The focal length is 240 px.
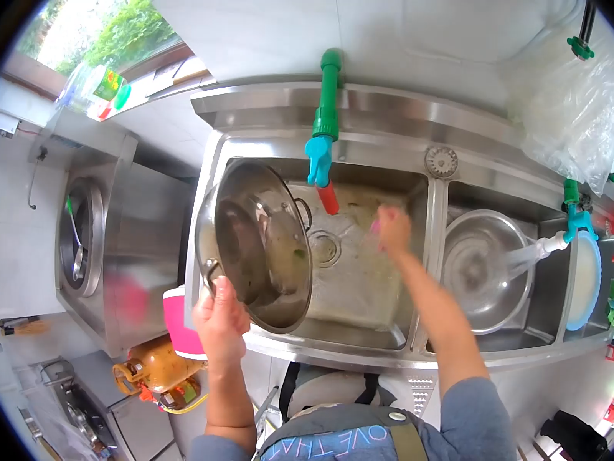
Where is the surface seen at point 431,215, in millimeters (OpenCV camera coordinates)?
(275, -34, 471)

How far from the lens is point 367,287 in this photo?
0.660 meters

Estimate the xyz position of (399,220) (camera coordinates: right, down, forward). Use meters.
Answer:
(0.176, -0.020, 0.426)

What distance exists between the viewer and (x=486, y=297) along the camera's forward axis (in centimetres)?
56.6

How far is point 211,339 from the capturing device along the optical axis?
23.3cm

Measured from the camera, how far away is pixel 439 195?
18.39 inches

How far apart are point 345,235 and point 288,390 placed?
470mm

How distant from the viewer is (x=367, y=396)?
1.233 feet

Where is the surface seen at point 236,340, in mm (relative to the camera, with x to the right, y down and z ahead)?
(-86, 131, 251)

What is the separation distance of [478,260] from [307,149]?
2.146ft

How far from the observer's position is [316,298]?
70.4cm

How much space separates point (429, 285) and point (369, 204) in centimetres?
37.1

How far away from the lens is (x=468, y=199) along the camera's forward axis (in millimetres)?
591

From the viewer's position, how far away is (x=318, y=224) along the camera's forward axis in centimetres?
71.1

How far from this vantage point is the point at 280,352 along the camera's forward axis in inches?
20.01
